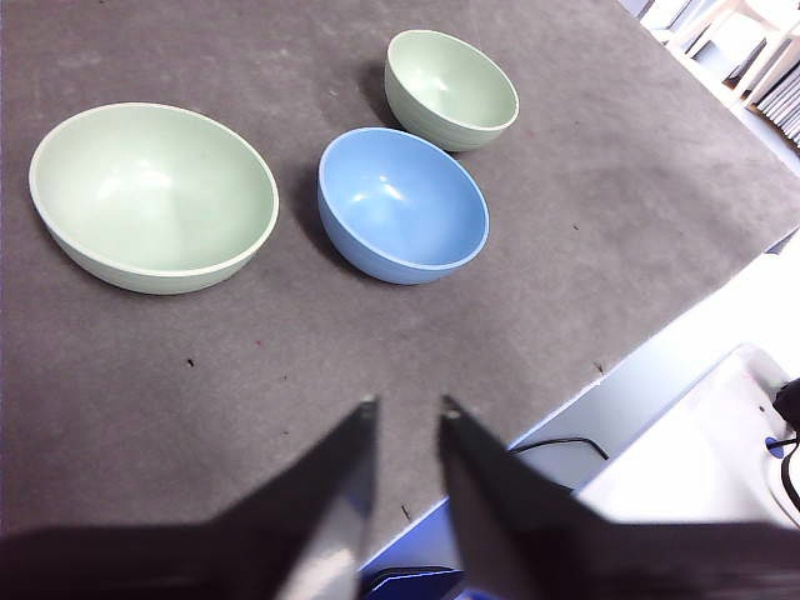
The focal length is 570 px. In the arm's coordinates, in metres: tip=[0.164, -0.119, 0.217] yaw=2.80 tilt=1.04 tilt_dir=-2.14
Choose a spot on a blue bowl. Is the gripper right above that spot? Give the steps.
Blue bowl: pixel (404, 213)
Where the gripper would land: (263, 588)
Error right in the picture ≈ 0.075 m
Error up in the picture ≈ 0.295 m
Picture right, in the arm's axes = (cos(yaw), sin(yaw)) = (cos(2.80), sin(2.80)) = (-0.942, 0.335)
Picture up, in the arm's axes = (-sin(yaw), cos(yaw)) = (-0.335, -0.942)
Move = error right × picture right + error up × picture up = 0.075 × (-0.942, 0.335) + 0.295 × (-0.335, -0.942) = (-0.169, -0.253) m
Target = tip + move = (0.164, -0.119) + (-0.169, -0.253) = (-0.005, -0.372) m
Distance to move = √((-0.169)² + (-0.253)²) = 0.304 m
Lined up (within 0.02 m)? 0.304 ≥ 0.02, so no
